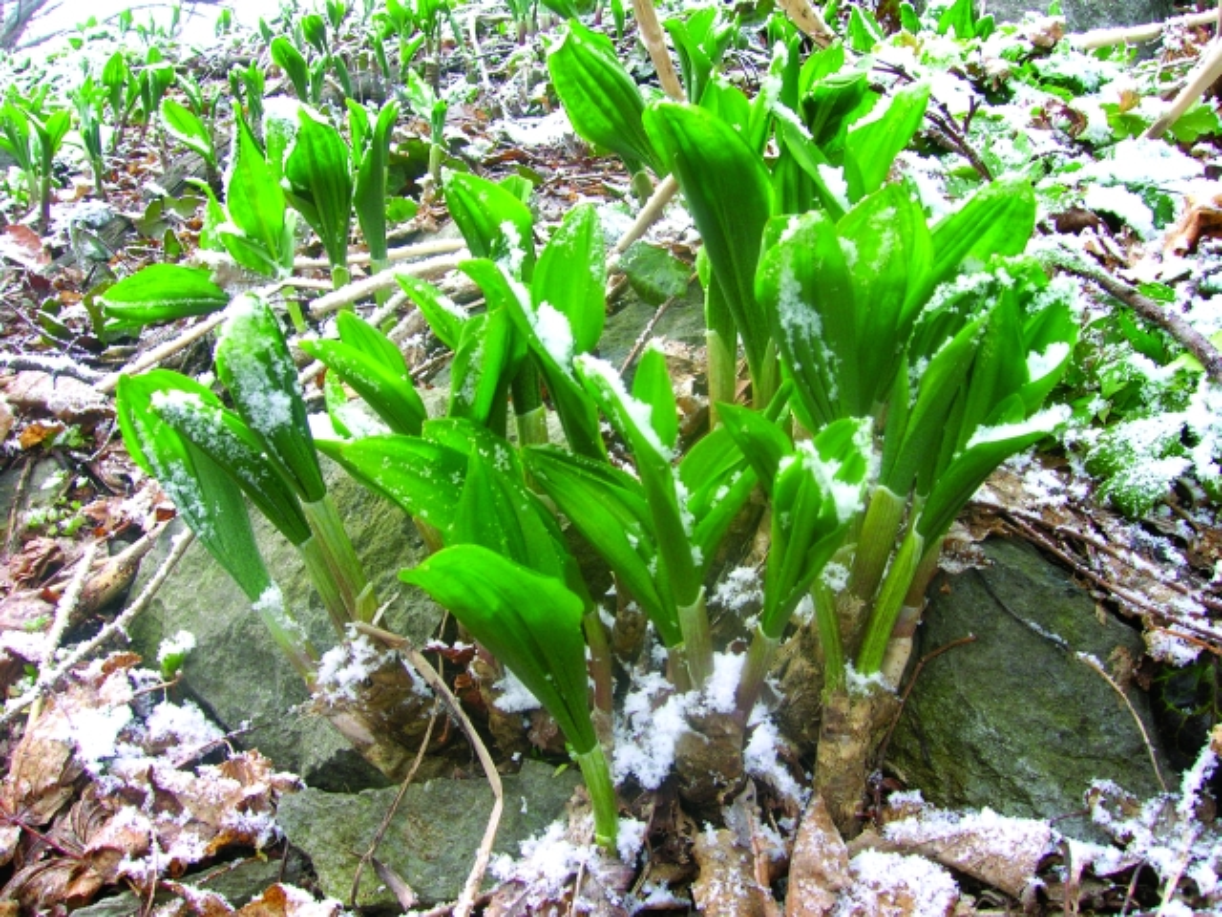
**Tell which is farther away: the curled dry leaf @ (969, 843) or the dry stick @ (1119, 556).
A) the dry stick
B) the curled dry leaf**
A)

**For this image, determine the depth of the broad green leaf @ (722, 207).
A) 1.45 m
B) 0.66 m**
B)

**Tell me the distance from the viewpoint to the thin branch @ (382, 283).
A) 3.71 m
B) 0.91 m
C) 1.84 m**
B)

**Compute the depth difference, the spot at (105, 583) minus the spot at (886, 132).
A) 0.57 m
B) 0.31 m**
B)

**Give the range difference of the spot at (569, 67) relative to the spot at (1033, 656).
A) 0.21 m
B) 0.12 m
C) 0.04 m
D) 0.07 m**
B)

**Any idea how far the dry stick @ (1119, 556) is from the thin branch @ (382, 283)?
A) 0.30 m
B) 0.21 m
C) 0.43 m
D) 0.63 m**
D)

**Report the point-to-point distance between the broad green leaf @ (722, 207) and the spot at (886, 132).
A) 0.16 m
B) 0.29 m**
A)

